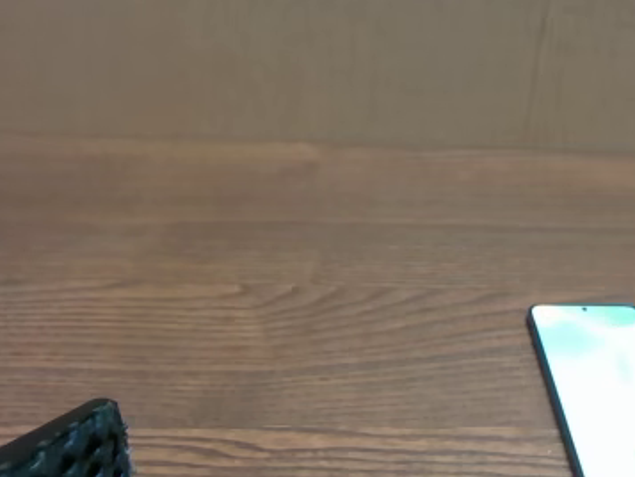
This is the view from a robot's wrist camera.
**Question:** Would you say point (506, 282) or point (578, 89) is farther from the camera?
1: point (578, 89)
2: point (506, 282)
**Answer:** 1

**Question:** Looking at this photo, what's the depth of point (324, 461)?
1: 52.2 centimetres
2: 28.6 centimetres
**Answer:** 2

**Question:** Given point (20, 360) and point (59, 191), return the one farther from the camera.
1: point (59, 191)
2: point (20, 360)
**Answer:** 1

